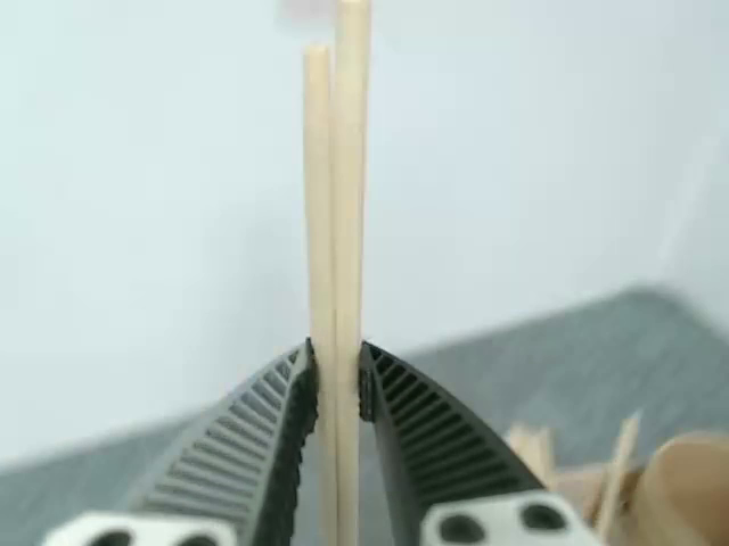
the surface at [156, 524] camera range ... 2.9 in
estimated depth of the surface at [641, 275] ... 29.5 in
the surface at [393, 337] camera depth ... 23.2 in
